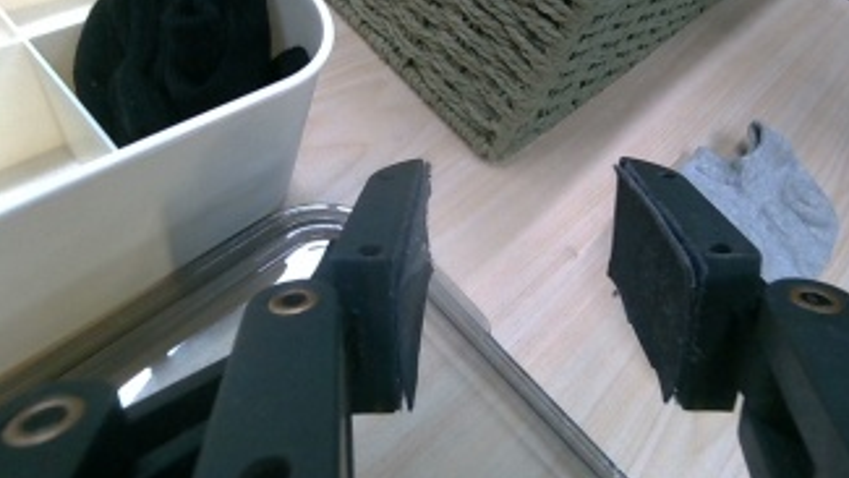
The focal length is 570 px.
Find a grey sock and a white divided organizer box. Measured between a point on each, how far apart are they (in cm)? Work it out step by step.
Grey sock: pixel (758, 186), depth ≈ 27.5 cm
White divided organizer box: pixel (61, 215), depth ≈ 11.3 cm
Difference across the image ≈ 22.3 cm
Depth difference = 27.5 - 11.3 = 16.2 cm
Total distance = sqrt(difference across the image^2 + depth difference^2) = sqrt(22.3^2 + 16.2^2) = 27.6 cm
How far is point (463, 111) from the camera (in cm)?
23.6
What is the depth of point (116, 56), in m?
0.151
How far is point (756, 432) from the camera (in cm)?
7.0
